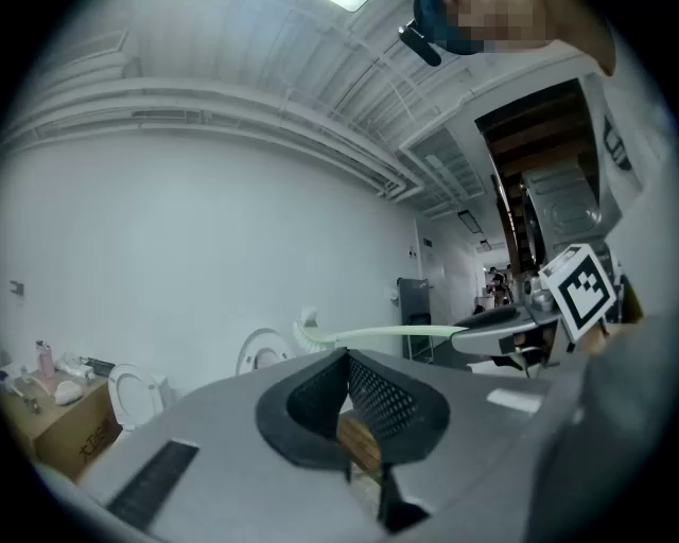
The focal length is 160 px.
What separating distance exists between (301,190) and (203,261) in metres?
1.026

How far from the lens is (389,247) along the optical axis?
191.3cm

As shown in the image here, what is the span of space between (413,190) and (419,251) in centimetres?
91.4

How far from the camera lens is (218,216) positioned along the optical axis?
98.8 centimetres

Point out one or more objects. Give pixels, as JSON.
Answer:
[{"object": "brush", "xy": [393, 331]}]

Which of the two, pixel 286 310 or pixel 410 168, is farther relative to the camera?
pixel 410 168

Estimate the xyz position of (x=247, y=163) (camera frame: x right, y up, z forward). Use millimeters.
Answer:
(-814, 935, 1145)

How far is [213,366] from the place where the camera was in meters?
0.818

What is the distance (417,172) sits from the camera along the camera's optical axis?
168.9cm

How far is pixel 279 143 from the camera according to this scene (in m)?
1.191

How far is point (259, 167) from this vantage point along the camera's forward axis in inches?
47.24

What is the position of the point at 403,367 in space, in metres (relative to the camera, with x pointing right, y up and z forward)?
(0.034, -0.053, 0.075)

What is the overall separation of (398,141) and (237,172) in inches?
63.12

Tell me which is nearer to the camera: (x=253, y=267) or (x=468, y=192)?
(x=253, y=267)

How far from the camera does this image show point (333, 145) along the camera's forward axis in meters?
1.261

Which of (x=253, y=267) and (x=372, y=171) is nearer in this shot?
(x=253, y=267)

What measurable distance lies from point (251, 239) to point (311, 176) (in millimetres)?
884

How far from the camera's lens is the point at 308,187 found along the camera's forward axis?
1435mm
